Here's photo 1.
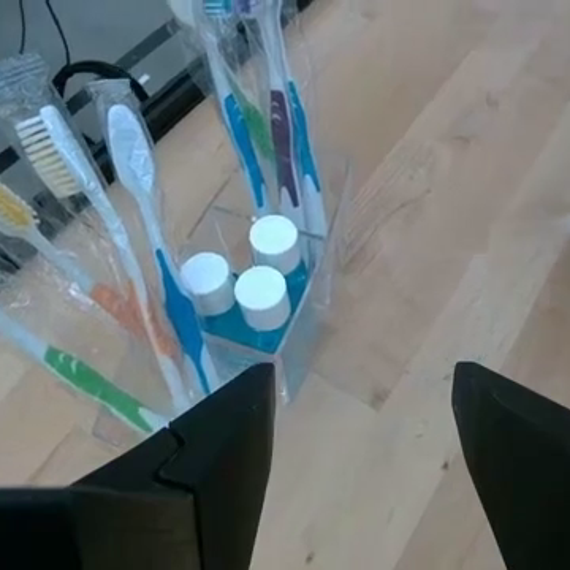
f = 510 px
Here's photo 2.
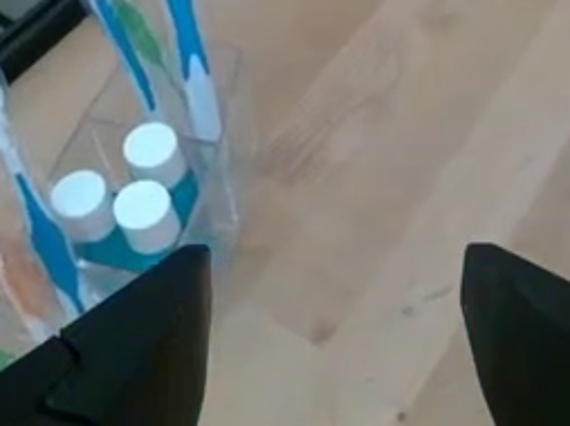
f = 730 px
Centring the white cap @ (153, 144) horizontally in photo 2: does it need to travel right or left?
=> right
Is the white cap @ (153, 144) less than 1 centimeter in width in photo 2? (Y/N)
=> N.
